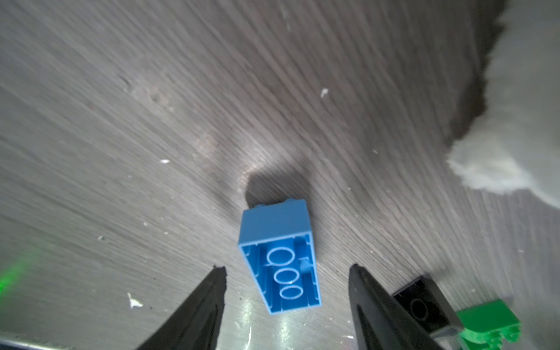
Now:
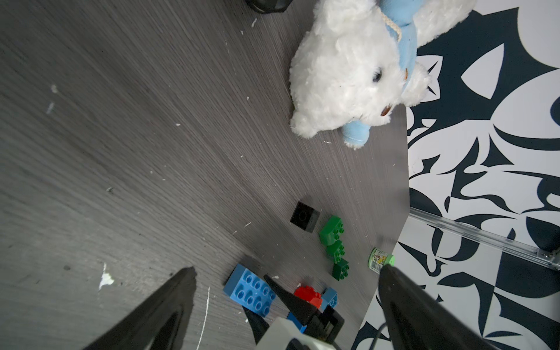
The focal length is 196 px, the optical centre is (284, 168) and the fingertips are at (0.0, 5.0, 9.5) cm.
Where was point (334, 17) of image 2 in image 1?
out of view
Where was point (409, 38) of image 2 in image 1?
out of view
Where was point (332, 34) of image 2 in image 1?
out of view
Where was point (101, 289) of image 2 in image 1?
[133, 308]
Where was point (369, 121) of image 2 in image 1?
out of view
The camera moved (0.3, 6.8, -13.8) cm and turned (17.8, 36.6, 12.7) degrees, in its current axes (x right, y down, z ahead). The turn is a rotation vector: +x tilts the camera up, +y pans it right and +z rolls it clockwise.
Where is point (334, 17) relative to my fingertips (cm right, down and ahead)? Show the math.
In image 1: out of view, so can't triangulate
Estimated depth: about 16.1 cm
Right of the camera: about 4.1 cm
Down from the camera: about -11.7 cm
Offset = (right, down, depth) - fingertips = (4.1, -11.7, 16.1) - (0.0, 5.0, 9.5) = (4.1, -16.7, 6.6) cm
Would closing now pinch that exact spot? no
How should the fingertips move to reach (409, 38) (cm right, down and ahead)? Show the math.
In image 1: out of view, so can't triangulate
Estimated depth: about 22.1 cm
Right of the camera: about 14.0 cm
Down from the camera: about -13.7 cm
Offset = (right, down, depth) - fingertips = (14.0, -13.7, 22.1) - (0.0, 5.0, 9.5) = (14.0, -18.7, 12.6) cm
Would closing now pinch that exact spot? no
